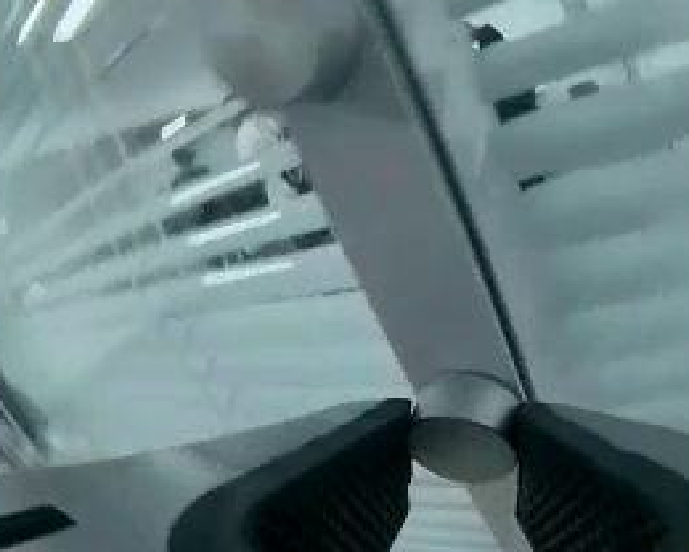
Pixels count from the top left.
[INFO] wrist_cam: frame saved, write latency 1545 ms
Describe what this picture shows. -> A gripper with dark ribbed fingers is at a long grey bar with rounded ends, with pale horizontal slats and reflections behind it.
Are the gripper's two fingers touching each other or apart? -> Apart
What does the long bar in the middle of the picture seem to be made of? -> It seems to be made of smooth grey metal.
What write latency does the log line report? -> The log line reports a write latency of 1545 ms.
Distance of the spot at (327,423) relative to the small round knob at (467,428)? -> 4 cm
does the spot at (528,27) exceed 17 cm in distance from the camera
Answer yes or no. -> no
